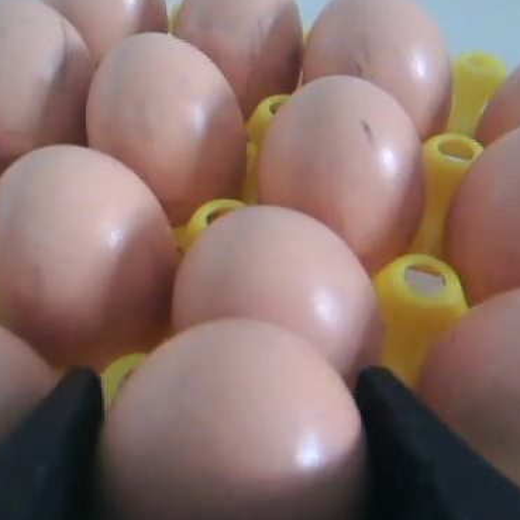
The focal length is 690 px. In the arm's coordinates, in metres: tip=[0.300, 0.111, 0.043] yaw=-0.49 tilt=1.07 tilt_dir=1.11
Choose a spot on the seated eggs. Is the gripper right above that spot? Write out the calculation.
Seated eggs: pixel (269, 278)
Where the gripper would land: (230, 418)
Offset right in the image ≈ 0.008 m
Offset up in the image ≈ 0.018 m
Image right, in the arm's axes = (cos(yaw), sin(yaw)) = (cos(-0.49), sin(-0.49)) = (0.882, -0.471)
Image up, in the arm's axes = (-sin(yaw), cos(yaw)) = (0.471, 0.882)
Move = offset right × image right + offset up × image up = 0.008 × (0.882, -0.471) + 0.018 × (0.471, 0.882) = (0.016, 0.012) m
New position = tip + move = (0.300, 0.111) + (0.016, 0.012) = (0.316, 0.123) m
Length of the move = √(0.016² + 0.012²) = 0.02000 m
Lined up (within 0.02 m)? 0.02000 ≥ 0.02, so no
